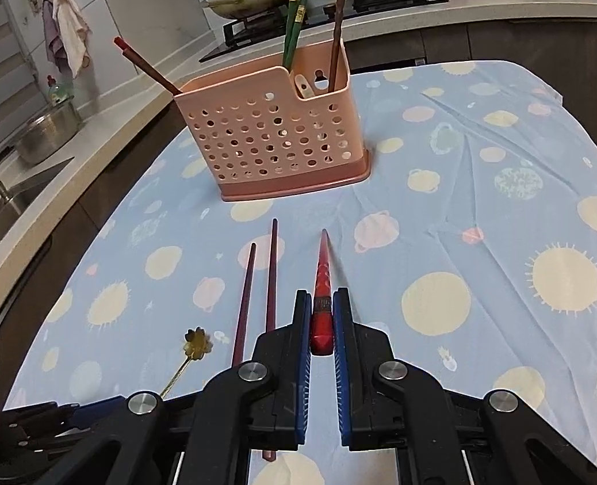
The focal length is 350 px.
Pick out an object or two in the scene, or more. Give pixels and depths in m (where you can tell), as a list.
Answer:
- pink utensil basket (273, 133): 0.353 m
- red chopstick (323, 288)

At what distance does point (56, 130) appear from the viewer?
0.863 m

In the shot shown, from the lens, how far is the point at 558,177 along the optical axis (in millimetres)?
282

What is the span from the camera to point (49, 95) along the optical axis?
95.4 centimetres

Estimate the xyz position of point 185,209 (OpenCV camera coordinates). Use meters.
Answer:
(-0.149, -0.041, 0.453)

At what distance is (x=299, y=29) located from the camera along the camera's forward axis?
0.323 metres

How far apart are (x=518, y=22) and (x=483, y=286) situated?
801 mm

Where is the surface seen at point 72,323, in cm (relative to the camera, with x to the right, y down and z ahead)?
(-27.4, 10.2, 36.2)

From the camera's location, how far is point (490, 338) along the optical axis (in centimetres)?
21.0

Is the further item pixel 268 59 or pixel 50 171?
pixel 50 171

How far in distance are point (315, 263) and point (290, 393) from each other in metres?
0.240

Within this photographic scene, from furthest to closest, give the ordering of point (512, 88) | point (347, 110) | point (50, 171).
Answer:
point (50, 171), point (512, 88), point (347, 110)

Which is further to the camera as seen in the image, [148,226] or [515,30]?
[515,30]

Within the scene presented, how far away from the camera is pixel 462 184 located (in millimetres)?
323

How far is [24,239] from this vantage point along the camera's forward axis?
47.7cm

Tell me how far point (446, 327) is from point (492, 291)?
46 mm

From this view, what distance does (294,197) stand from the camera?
15.53 inches

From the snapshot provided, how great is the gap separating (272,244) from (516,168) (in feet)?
0.857
